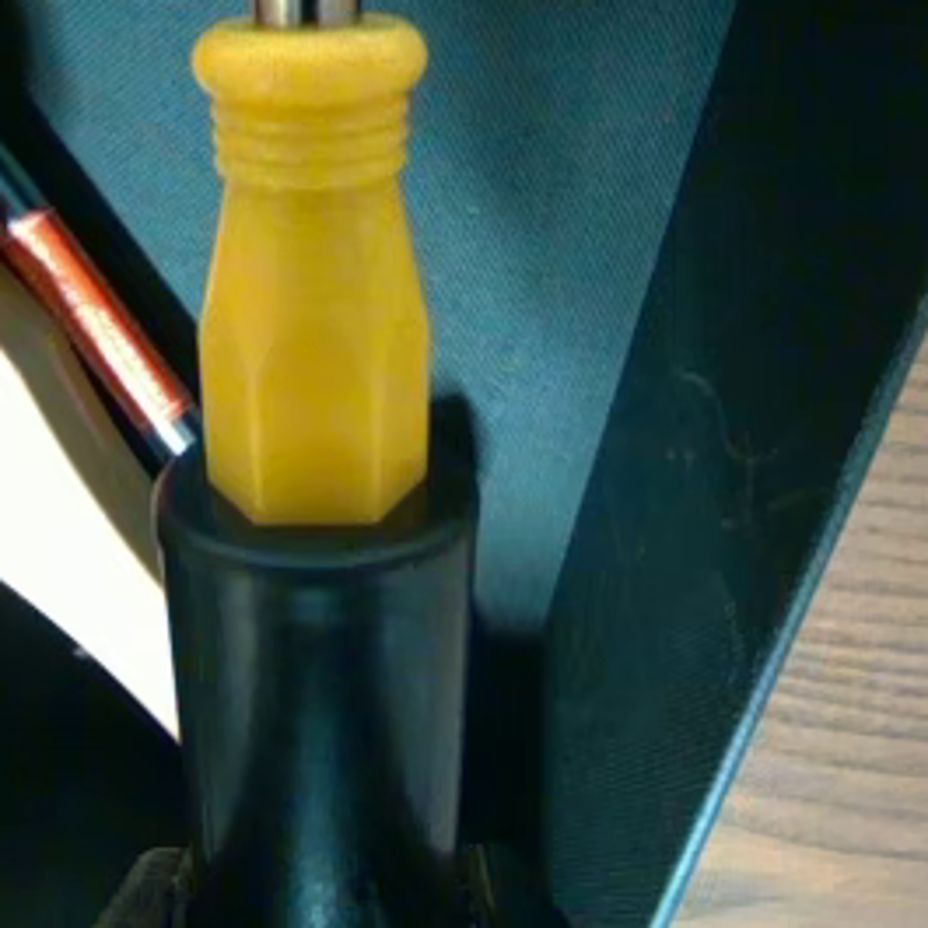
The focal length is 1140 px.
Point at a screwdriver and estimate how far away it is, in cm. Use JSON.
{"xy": [309, 71], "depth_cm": 6.7}
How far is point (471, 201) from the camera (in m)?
0.17
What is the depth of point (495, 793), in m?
0.20
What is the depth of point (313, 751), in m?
0.08
